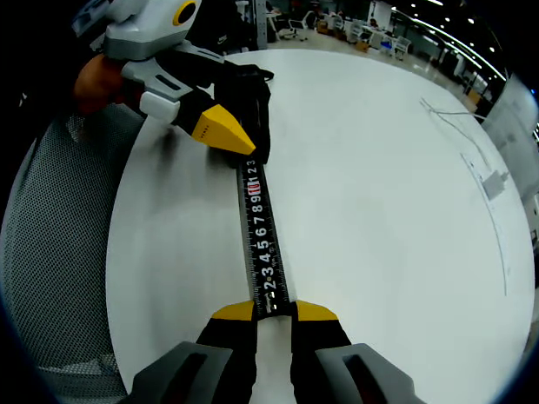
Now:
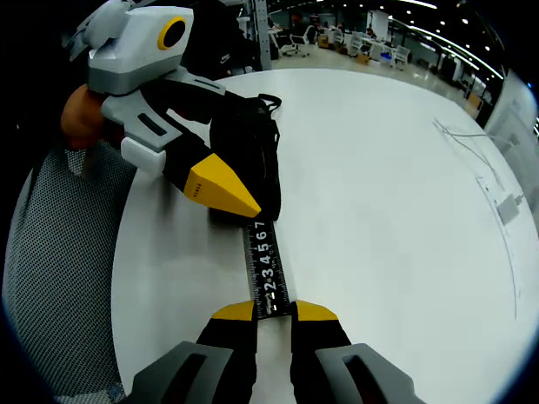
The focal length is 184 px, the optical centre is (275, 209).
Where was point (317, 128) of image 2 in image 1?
[305, 95]
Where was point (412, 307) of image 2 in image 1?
[394, 247]
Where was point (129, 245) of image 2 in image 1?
[128, 195]
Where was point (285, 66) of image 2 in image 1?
[281, 47]
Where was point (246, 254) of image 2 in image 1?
[236, 188]
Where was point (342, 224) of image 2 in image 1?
[322, 167]
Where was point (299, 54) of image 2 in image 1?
[297, 38]
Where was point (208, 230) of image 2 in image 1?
[203, 173]
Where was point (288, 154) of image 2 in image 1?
[277, 114]
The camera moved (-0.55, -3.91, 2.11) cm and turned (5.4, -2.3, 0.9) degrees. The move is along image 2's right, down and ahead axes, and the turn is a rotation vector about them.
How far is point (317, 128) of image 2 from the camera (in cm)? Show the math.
In image 1: (305, 95)
Lens distortion: too large to triangulate
Depth ≈ 23.6 cm
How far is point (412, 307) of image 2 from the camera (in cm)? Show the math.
In image 1: (394, 247)
Lens distortion: too large to triangulate
Depth ≈ 10.7 cm
